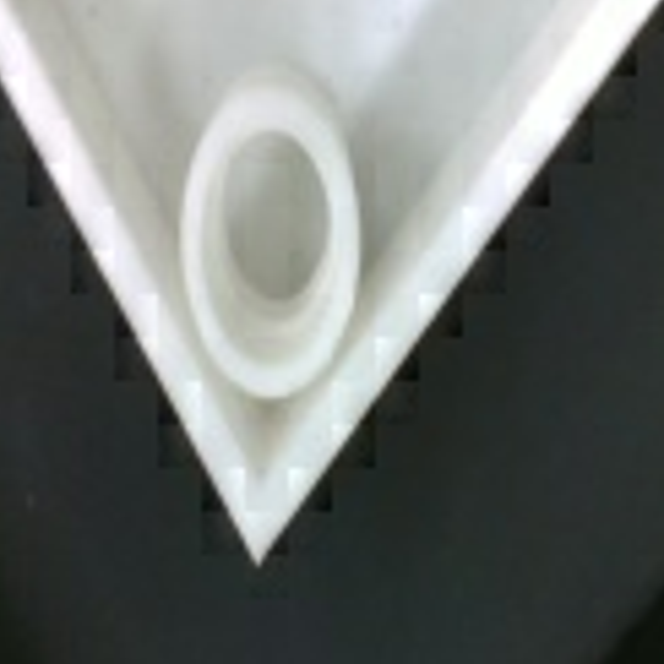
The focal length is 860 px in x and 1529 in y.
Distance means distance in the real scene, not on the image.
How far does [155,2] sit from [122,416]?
50mm

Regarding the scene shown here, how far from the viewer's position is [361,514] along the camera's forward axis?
0.19 metres

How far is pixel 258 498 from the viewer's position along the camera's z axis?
16.0 centimetres

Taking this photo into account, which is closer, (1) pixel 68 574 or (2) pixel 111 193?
(2) pixel 111 193

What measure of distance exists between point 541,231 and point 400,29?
0.04m

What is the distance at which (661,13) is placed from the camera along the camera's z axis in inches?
7.01

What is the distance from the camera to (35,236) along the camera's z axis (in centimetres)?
18.0

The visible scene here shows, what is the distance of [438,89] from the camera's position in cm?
18.1

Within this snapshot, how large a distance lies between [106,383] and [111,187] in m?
0.04

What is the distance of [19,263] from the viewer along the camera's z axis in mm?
181

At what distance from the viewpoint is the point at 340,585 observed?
19.3 cm

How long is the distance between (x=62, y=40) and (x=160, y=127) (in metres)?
0.02

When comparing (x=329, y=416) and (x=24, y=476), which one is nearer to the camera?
(x=329, y=416)

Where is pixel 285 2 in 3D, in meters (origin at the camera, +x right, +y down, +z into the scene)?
(-0.009, -0.037, 0.177)

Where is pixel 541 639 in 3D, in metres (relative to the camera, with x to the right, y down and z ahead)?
(0.048, 0.040, 0.196)

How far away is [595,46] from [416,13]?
1.81 inches

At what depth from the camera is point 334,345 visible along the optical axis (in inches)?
6.32

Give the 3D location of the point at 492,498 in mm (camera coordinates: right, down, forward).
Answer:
(36, 21, 191)

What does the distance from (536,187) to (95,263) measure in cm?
9.3

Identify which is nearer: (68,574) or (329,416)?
(329,416)

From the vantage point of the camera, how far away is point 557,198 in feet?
0.60
